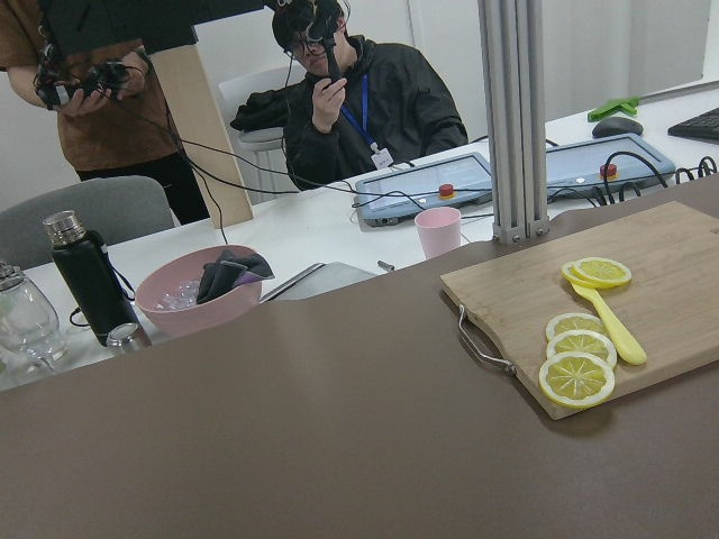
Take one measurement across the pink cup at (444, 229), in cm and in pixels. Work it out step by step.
Physical span ~ 6.6 cm
Opposite edges: (420, 236), (460, 225)
Span in pixels = sqrt((460 - 420)**2 + (236 - 225)**2) = 41 px
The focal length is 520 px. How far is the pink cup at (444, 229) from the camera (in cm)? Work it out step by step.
Distance = focal length * physical span / span in pixels = 520 * 6.6 / 41 = 83.7 cm
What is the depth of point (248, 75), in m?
2.340
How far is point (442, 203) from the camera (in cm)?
102.4
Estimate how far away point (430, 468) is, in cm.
41.7
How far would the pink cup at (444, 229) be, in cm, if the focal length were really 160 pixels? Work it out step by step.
Distance = focal length * physical span / span in pixels = 160 * 6.6 / 41 = 25.8 cm
